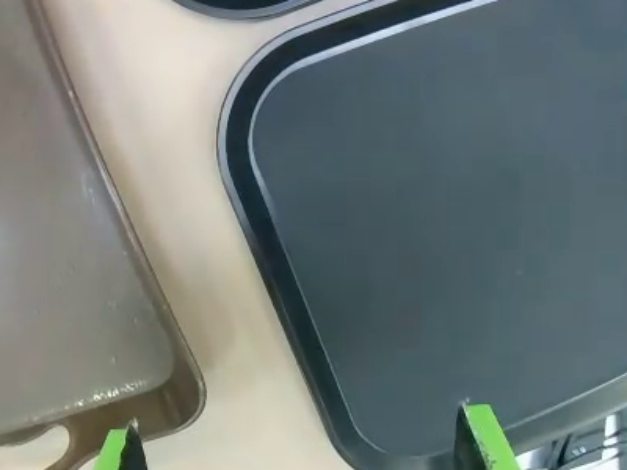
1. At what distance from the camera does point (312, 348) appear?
Approx. 11.9 in
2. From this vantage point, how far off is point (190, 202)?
Approx. 11.3 in
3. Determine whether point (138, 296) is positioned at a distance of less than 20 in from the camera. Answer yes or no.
Yes
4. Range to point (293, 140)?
Approx. 11.0 in
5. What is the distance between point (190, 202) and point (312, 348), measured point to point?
Approx. 4.0 in
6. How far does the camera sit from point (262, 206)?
Approx. 11.3 in
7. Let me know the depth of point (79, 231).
Approx. 11.2 in
